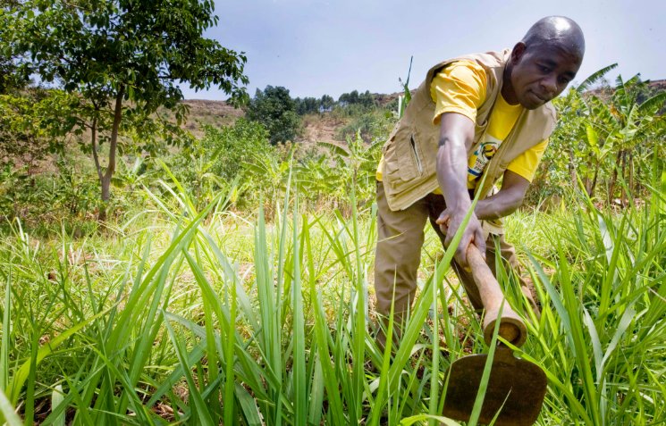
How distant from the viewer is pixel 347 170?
7855 mm

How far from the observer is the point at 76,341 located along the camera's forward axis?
3.91ft

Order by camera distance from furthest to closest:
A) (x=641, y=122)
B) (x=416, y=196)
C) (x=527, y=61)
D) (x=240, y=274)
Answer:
(x=641, y=122)
(x=240, y=274)
(x=416, y=196)
(x=527, y=61)

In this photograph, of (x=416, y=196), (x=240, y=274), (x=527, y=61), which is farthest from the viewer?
(x=240, y=274)

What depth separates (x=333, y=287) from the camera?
6.99 feet

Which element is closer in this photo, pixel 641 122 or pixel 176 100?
pixel 176 100

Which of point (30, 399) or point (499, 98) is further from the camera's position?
point (499, 98)

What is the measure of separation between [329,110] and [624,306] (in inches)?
2893

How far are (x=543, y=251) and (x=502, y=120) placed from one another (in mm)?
2000

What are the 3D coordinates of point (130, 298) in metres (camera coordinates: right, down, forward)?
(-0.37, 0.16, 0.72)

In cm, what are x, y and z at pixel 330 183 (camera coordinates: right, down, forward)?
(-5, -58, 765)

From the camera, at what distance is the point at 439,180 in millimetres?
1291

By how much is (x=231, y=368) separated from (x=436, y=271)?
1.26 ft

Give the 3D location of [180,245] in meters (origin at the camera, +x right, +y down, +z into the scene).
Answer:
(-0.30, 0.06, 0.78)

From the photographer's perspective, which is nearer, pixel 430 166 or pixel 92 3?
pixel 430 166

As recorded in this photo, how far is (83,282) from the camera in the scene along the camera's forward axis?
2.09m

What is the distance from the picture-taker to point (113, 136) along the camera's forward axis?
5.80 metres

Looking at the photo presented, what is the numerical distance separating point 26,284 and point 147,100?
4.60m

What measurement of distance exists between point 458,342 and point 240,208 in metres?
7.89

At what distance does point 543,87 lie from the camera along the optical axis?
140 centimetres

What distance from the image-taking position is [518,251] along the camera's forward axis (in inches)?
125

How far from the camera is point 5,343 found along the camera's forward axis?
618 millimetres

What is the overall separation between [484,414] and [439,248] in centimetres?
234
